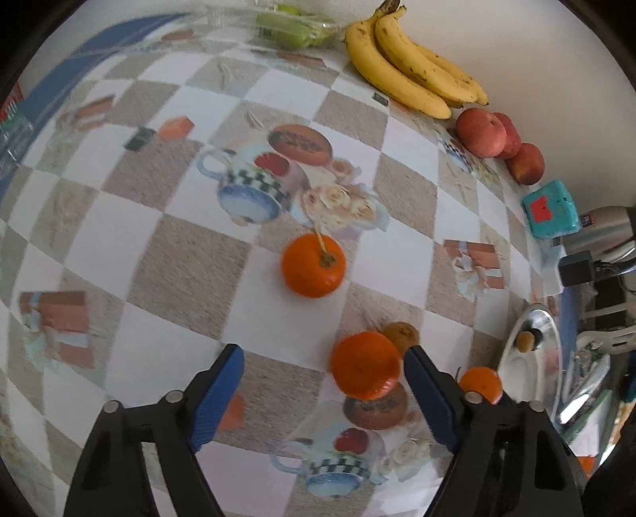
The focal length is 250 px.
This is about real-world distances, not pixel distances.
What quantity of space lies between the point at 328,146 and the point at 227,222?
0.336 ft

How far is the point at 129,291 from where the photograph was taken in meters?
0.114

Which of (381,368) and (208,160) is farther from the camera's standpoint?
(208,160)

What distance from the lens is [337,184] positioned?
172 millimetres

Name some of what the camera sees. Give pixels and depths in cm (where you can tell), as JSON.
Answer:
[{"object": "small brown fruit", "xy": [402, 334], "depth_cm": 14.2}, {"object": "stem", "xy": [328, 259], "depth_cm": 12.5}, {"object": "metal flask", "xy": [600, 235]}]

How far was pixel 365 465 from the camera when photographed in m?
0.137

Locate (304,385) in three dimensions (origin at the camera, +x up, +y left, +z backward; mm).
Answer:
(-64, 11, -138)

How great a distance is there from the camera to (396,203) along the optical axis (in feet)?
0.612

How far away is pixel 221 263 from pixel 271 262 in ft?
0.101

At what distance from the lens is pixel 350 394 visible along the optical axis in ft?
0.406

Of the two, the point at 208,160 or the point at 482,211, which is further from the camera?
the point at 482,211

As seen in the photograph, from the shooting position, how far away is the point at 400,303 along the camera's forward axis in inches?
6.69

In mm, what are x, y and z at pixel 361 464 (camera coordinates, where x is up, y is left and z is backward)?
(-131, -28, -136)

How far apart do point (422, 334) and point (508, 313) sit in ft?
0.463

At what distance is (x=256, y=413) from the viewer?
0.410 feet

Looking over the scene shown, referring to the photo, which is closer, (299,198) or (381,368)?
(381,368)

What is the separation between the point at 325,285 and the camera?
12.7cm

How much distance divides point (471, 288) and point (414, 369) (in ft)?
0.474
